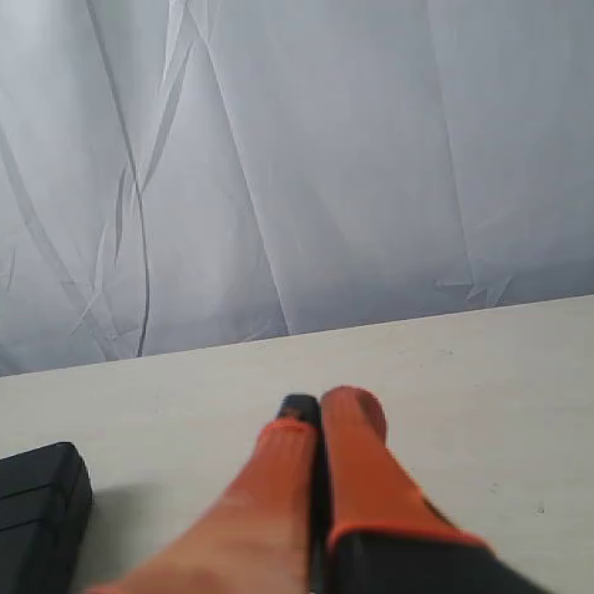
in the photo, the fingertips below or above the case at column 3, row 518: above
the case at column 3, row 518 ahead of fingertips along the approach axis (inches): 9.7
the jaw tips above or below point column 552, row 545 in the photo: above
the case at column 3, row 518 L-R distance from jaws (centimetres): 22.0 left
